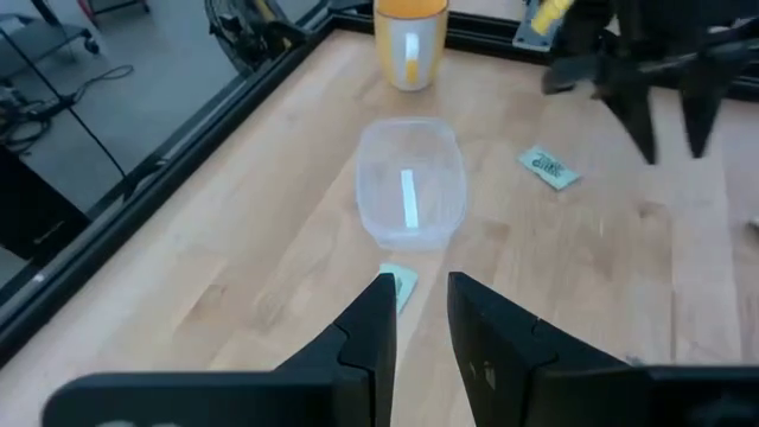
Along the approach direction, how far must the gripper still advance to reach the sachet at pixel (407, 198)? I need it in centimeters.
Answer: Approx. 27.4 centimeters.
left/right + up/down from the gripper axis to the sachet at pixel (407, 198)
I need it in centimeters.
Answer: 1.4 centimeters to the right; 5.9 centimeters down.
